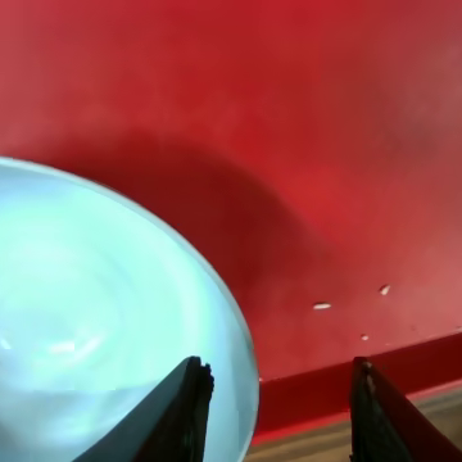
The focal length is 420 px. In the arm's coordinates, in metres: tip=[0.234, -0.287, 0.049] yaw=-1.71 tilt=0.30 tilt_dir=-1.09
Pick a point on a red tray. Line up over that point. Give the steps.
Red tray: pixel (408, 116)
Spot straight below the gripper: (240, 286)
Gap right in the image ≈ 0.058 m
Gap up in the image ≈ 0.058 m
Image right, in the arm's axes = (cos(yaw), sin(yaw)) = (cos(-1.71), sin(-1.71)) = (-0.139, -0.990)
Image up, in the arm's axes = (-sin(yaw), cos(yaw)) = (0.990, -0.139)
Move = gap right * image right + gap up * image up = 0.058 * (-0.139, -0.990) + 0.058 * (0.990, -0.139) = (0.049, -0.065) m
Goal = tip + move = (0.234, -0.287) + (0.049, -0.065) = (0.283, -0.352) m
Length of the move = sqrt(0.049^2 + (-0.065)^2) = 0.081 m
Lined up before the move (within 0.02 m)? 0.081 >= 0.02, so no
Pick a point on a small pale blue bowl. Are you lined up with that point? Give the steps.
Small pale blue bowl: pixel (37, 295)
Spot straight below the gripper: (240, 286)
Gap right in the image ≈ -0.064 m
Gap up in the image ≈ 0.002 m
Image right, in the arm's axes = (cos(yaw), sin(yaw)) = (cos(-1.71), sin(-1.71)) = (-0.139, -0.990)
Image up, in the arm's axes = (-sin(yaw), cos(yaw)) = (0.990, -0.139)
Move = gap right * image right + gap up * image up = -0.064 * (-0.139, -0.990) + 0.002 * (0.990, -0.139) = (0.011, 0.063) m
Goal = tip + move = (0.234, -0.287) + (0.011, 0.063) = (0.245, -0.224) m
Length of the move = sqrt(0.011^2 + 0.063^2) = 0.064 m
Lined up (within 0.02 m)? 0.064 >= 0.02, so no
